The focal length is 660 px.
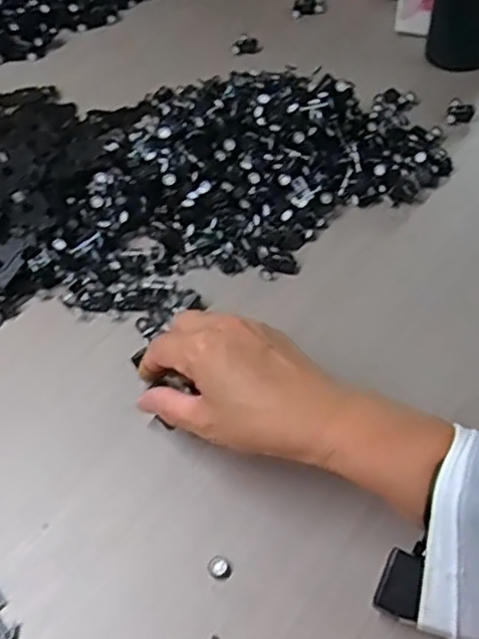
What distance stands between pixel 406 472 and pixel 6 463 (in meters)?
0.252

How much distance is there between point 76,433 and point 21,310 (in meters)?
0.121

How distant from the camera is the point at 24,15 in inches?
30.40

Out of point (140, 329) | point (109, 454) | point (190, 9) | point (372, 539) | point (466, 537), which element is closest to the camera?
point (466, 537)

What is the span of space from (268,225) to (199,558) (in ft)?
0.889

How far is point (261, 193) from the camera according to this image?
546 mm

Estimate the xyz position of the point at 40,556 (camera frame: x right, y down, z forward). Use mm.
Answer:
(-113, 134, 382)

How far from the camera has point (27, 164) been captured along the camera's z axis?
1.821 feet

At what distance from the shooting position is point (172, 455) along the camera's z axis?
1.372ft

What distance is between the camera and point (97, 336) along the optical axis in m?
0.487

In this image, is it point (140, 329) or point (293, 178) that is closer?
point (140, 329)

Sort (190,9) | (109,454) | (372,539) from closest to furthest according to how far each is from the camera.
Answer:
1. (372,539)
2. (109,454)
3. (190,9)

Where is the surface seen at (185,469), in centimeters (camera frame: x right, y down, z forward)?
(-3.3, 9.2, 41.0)

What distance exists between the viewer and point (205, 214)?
0.548 m

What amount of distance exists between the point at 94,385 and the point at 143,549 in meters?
0.128

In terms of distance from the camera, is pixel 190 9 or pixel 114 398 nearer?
pixel 114 398

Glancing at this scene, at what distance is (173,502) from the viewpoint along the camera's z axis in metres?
0.398

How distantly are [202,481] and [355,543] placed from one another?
0.320ft

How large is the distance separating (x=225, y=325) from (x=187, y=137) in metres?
0.247

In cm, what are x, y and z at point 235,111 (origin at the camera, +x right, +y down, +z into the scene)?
(-0.4, -18.4, 57.5)

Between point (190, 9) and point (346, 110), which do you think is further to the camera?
point (190, 9)

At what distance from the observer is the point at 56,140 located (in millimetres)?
593

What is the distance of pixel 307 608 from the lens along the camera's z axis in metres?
0.354
